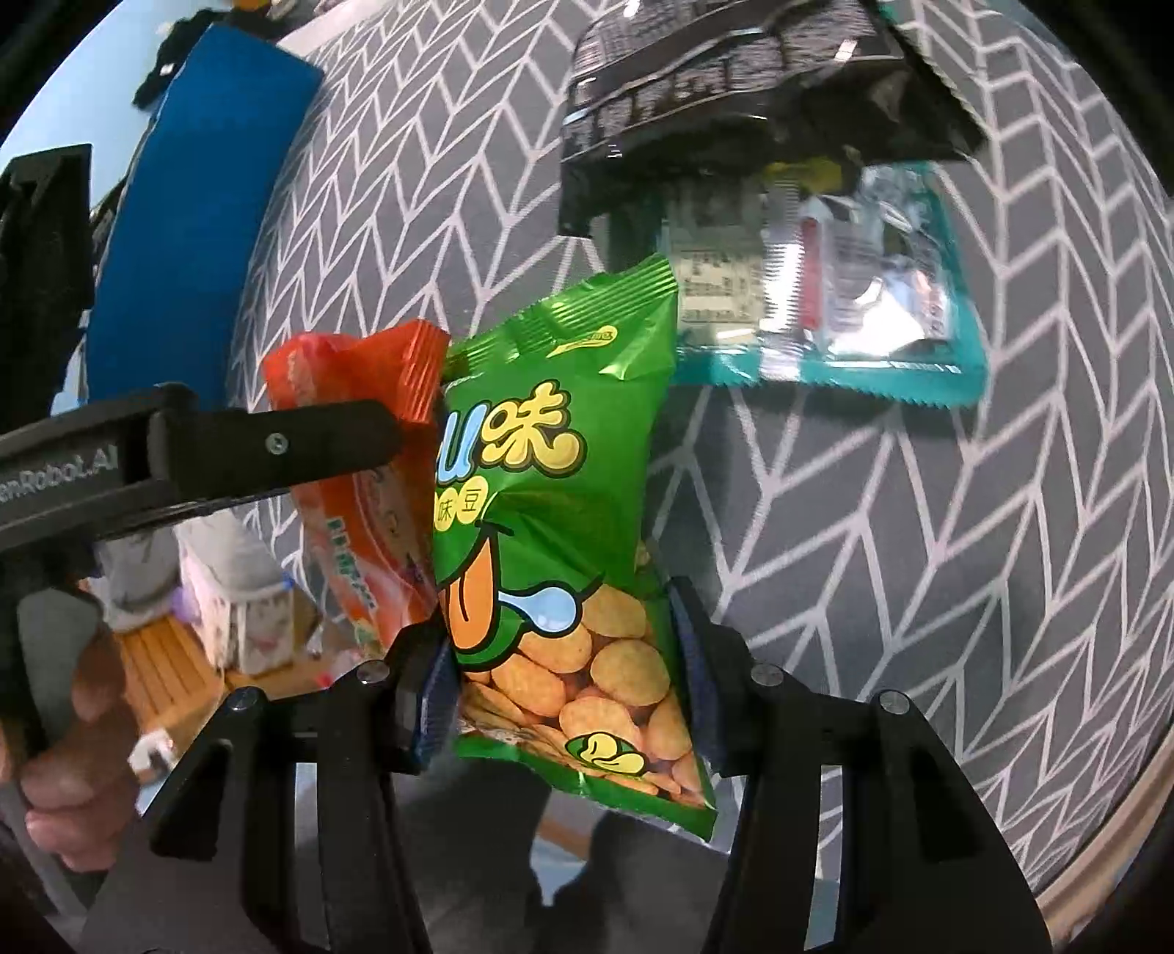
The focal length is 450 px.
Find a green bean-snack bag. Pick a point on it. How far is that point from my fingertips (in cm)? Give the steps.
Where the fingertips would meet: pixel (571, 601), depth ≈ 12.9 cm
Green bean-snack bag: pixel (558, 514), depth ≈ 8.9 cm
Ahead = object depth − fingertip depth = 8.9 − 12.9 = -4.0 cm
Right of the fingertips ≈ -0.3 cm
Down from the fingertips ≈ -2.9 cm
Straight-line distance = √(ahead² + right² + down²) = √((-4.0)² + (-0.3)² + (-2.9)²) = 4.9 cm
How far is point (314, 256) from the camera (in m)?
0.192
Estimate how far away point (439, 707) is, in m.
0.077
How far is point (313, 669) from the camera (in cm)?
115.5
